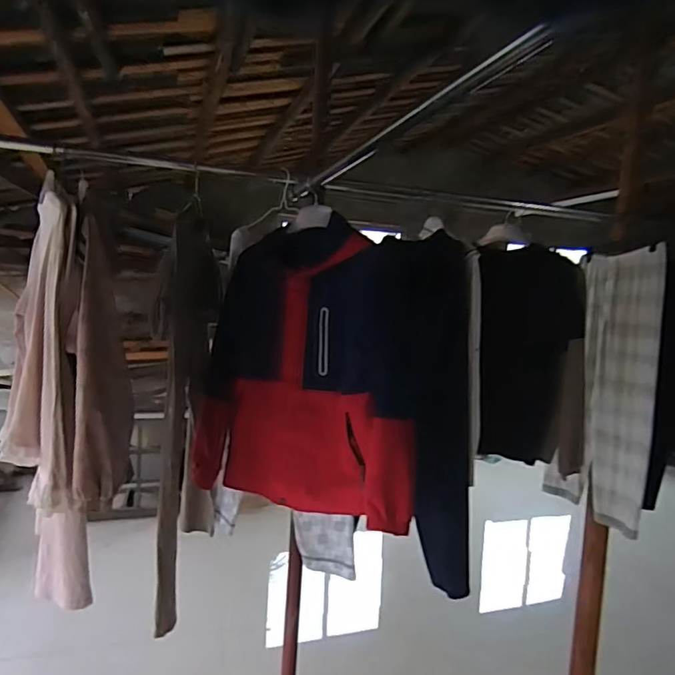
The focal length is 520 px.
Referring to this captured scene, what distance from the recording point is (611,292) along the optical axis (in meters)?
1.868

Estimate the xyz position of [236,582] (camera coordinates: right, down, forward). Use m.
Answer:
(-0.430, 1.043, 2.213)

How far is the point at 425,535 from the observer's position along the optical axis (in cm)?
146.2

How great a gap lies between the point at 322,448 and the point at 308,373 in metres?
0.192

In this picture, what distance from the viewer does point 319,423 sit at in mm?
1318

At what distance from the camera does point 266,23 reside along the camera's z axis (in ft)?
6.796

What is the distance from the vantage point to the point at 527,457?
1763 mm

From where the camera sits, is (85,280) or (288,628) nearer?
(85,280)

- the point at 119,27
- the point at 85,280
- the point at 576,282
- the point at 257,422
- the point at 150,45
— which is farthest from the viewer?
the point at 150,45

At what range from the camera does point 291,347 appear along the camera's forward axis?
1.337m

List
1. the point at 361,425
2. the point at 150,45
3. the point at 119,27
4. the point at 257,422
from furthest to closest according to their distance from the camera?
1. the point at 150,45
2. the point at 119,27
3. the point at 257,422
4. the point at 361,425

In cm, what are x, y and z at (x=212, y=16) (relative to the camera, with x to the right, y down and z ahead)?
(-47.7, -122.6, 198.4)

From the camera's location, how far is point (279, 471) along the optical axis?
4.514 ft

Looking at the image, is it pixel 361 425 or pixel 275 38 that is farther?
pixel 275 38

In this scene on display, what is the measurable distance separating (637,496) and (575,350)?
56.8 cm

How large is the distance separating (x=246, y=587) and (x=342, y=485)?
1223 millimetres

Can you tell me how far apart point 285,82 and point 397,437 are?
2.044m

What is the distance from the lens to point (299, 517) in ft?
4.788

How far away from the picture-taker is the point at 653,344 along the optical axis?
1.700 metres

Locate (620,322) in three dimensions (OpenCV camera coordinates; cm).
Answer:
(99.5, -5.3, 182.7)

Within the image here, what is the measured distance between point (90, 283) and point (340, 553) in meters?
0.939

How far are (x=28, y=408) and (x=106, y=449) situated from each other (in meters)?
0.218

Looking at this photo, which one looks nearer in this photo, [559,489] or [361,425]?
[361,425]
